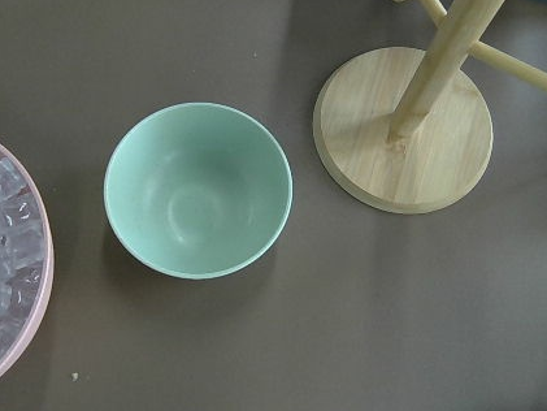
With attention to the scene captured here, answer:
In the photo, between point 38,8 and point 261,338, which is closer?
point 261,338

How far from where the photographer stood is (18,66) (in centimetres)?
51.2

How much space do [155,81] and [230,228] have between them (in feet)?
0.500

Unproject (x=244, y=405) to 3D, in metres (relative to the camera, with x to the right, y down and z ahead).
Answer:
(-0.021, 0.146, 0.436)

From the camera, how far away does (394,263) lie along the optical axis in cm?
47.9

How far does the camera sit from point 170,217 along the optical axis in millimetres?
464

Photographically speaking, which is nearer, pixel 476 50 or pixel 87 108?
pixel 476 50

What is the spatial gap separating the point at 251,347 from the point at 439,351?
14.3cm

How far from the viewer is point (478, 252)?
0.487m

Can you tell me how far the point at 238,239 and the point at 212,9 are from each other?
22.4 centimetres

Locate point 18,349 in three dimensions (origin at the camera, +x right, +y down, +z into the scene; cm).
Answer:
(-15.3, 8.6, 35.4)

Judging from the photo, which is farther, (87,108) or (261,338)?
(87,108)

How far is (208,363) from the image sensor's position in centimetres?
44.3

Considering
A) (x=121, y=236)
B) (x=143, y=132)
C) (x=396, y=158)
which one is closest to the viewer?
(x=121, y=236)

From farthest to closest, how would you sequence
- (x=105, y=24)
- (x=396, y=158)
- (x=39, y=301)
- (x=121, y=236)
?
(x=105, y=24), (x=396, y=158), (x=121, y=236), (x=39, y=301)

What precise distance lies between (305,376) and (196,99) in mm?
245

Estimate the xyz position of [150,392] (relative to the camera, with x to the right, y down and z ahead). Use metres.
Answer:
(-0.090, 0.136, 0.434)

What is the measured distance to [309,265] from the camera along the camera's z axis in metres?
0.473

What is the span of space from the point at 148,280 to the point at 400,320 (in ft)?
0.645

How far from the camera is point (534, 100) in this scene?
53.6 centimetres

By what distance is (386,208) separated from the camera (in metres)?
0.490

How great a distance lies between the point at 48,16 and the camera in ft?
1.737

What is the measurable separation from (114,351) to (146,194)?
0.120 m
